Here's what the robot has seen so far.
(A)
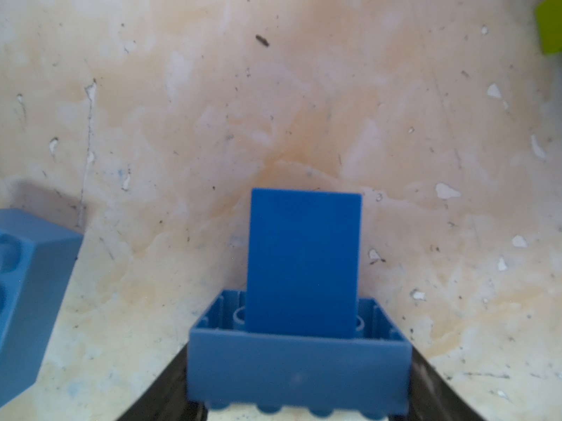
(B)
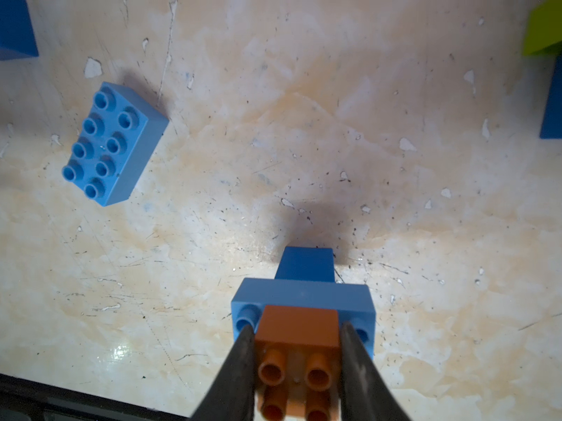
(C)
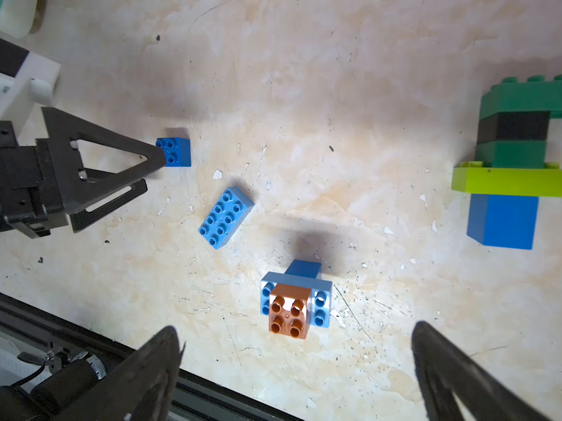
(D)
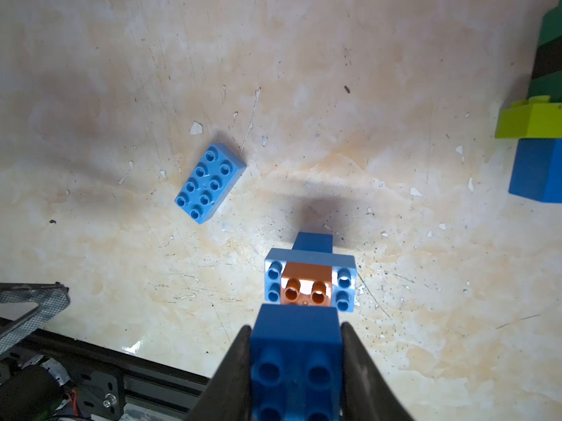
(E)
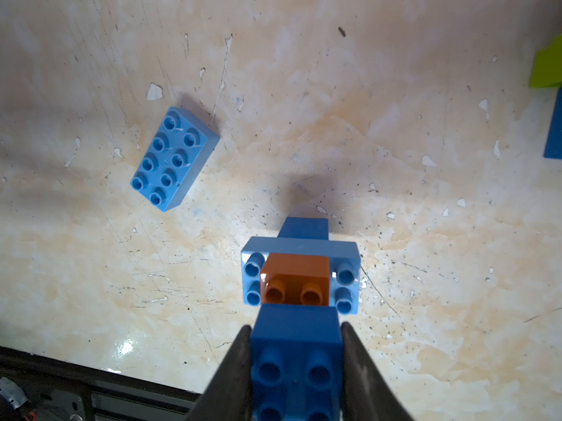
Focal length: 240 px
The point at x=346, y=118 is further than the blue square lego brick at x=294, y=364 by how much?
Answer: It's 7.7 centimetres farther away.
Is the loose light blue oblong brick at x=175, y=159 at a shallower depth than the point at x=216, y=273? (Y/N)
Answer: Y
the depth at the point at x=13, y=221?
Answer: Somewhere near 23.4 centimetres.
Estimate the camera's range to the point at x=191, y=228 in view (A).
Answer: Looks like 10.2 centimetres.
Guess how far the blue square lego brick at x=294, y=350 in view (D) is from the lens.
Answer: It's about 8.0 centimetres away.
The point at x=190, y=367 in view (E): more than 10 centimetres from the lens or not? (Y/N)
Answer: Y
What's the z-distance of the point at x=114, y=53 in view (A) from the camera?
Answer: 10.2 centimetres from the camera.
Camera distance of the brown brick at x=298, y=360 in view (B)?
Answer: Close to 8.5 centimetres.
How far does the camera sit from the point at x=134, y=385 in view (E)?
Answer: About 25.8 centimetres from the camera.
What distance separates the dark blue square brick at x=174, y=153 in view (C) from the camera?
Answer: It's roughly 28.0 centimetres from the lens.
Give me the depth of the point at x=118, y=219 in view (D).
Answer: 26.3 centimetres from the camera.
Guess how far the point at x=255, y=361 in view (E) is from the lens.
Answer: Its depth is about 8.0 centimetres.
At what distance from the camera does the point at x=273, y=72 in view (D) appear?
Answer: It's 19.4 centimetres away.
